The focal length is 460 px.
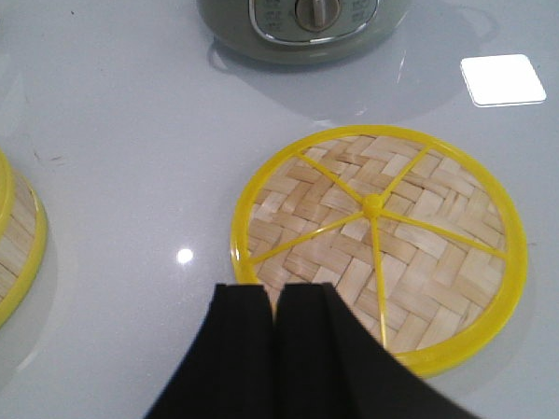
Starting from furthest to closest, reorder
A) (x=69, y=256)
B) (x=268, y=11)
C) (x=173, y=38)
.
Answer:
(x=173, y=38) > (x=268, y=11) > (x=69, y=256)

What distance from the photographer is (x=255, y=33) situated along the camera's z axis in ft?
1.471

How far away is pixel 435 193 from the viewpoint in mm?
354

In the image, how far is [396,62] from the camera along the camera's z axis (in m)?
0.494

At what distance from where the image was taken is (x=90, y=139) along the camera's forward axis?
0.461m

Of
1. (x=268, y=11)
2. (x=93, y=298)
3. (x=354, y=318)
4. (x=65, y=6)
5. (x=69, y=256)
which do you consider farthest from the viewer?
(x=65, y=6)

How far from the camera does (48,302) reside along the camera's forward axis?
1.183 ft

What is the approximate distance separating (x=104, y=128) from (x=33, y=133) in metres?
0.074

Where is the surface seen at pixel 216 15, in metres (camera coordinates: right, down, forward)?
(-0.065, -0.199, 0.465)

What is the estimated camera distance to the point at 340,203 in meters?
0.351

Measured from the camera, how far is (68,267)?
0.378m

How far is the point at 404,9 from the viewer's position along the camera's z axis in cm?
48.7

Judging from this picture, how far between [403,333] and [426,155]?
15.6 cm

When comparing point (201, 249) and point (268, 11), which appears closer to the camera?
point (201, 249)

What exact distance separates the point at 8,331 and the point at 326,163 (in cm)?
27.8

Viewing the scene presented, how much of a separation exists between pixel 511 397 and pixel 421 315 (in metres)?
0.074

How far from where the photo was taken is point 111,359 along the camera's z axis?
332 mm

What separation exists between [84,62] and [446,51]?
1.349 feet

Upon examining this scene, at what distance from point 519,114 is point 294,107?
0.698 feet

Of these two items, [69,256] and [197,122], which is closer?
[69,256]

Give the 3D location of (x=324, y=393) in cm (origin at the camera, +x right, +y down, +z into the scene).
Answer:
(0.8, 3.2, 8.2)

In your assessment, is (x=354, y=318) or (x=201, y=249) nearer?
(x=354, y=318)

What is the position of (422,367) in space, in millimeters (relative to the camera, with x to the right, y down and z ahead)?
(89, 99, 296)
